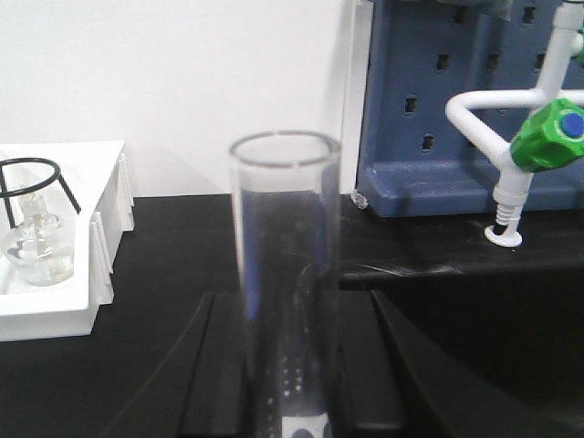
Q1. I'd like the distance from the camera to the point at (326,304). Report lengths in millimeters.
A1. 92 millimeters

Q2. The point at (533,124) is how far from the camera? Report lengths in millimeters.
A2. 309 millimeters

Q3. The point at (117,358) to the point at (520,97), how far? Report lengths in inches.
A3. 18.6 inches

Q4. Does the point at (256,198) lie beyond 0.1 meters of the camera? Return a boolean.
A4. false

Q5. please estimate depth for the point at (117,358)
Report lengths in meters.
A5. 0.411 meters

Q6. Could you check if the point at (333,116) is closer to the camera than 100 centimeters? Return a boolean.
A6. true

